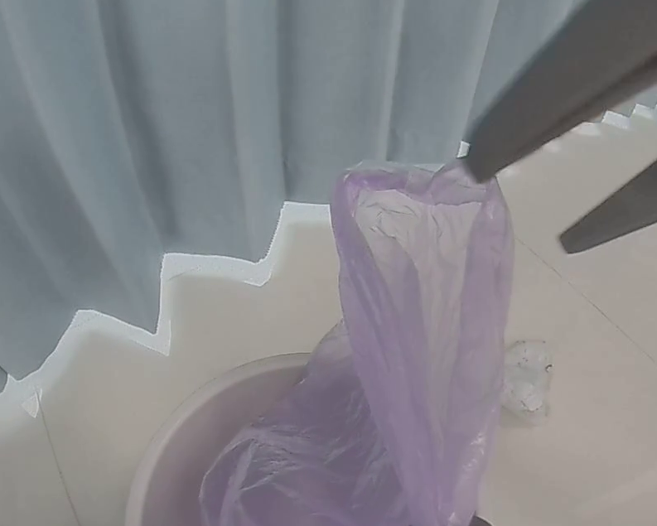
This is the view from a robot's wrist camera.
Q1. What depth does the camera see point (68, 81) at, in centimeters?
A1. approx. 37.3 cm

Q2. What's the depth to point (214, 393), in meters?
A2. approx. 0.292 m

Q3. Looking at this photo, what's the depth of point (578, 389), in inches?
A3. approx. 20.8 in

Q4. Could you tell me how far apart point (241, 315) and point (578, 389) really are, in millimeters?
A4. approx. 505 mm

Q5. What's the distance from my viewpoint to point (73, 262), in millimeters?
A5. approx. 524 mm

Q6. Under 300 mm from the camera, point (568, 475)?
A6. nope

